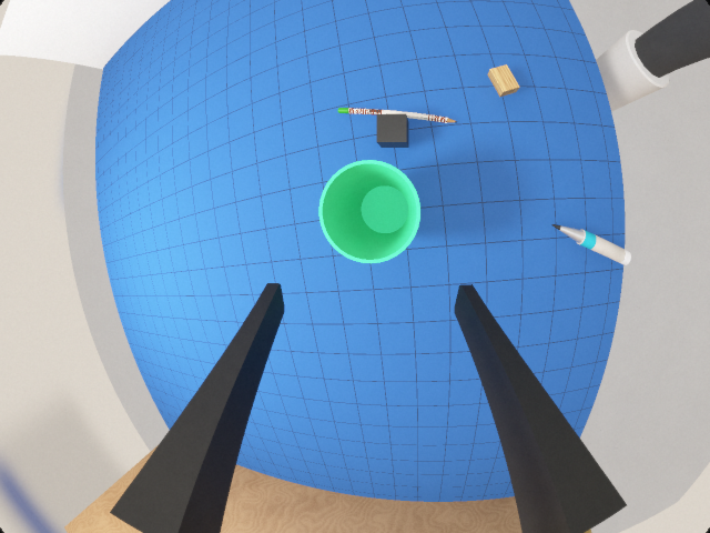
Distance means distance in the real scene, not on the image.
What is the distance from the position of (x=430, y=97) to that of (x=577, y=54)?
0.216 meters

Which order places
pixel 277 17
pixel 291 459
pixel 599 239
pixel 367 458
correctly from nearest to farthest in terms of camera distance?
1. pixel 599 239
2. pixel 277 17
3. pixel 367 458
4. pixel 291 459

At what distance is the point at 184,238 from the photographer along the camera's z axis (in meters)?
0.389

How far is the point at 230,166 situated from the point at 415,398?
41.1cm

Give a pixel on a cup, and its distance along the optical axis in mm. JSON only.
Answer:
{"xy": [369, 211], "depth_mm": 299}

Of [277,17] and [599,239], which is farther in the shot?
[277,17]

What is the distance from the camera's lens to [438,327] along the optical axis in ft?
1.021

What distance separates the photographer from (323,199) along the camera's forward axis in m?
0.222

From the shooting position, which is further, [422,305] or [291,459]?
[291,459]

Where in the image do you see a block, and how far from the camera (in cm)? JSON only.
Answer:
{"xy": [503, 80], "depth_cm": 21.3}

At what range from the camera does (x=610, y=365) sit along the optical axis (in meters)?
1.012

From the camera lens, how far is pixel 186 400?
0.508 meters

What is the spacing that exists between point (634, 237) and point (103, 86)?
216.3cm

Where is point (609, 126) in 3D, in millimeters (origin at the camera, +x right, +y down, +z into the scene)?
(307, -169, 196)

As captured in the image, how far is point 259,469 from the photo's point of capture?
0.501m

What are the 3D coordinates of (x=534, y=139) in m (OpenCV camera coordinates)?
(0.197, -0.140, 0.234)

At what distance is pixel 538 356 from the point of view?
0.930ft

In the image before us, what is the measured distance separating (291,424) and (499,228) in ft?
1.463

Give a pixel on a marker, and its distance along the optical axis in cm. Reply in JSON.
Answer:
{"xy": [597, 244], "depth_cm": 22.1}

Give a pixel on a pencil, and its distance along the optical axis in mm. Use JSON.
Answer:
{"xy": [392, 111], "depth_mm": 264}

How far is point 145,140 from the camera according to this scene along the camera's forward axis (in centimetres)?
37.7
